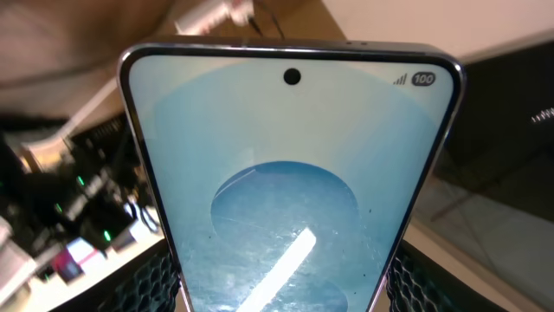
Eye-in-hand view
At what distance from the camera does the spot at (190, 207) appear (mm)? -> 79 millimeters
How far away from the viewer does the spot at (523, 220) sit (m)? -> 0.763 meters
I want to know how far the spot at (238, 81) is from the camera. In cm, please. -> 6.0 centimeters
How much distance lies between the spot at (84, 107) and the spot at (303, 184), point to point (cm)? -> 72.2 centimeters
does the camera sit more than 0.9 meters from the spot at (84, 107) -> No
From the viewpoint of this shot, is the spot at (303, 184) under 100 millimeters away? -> Yes
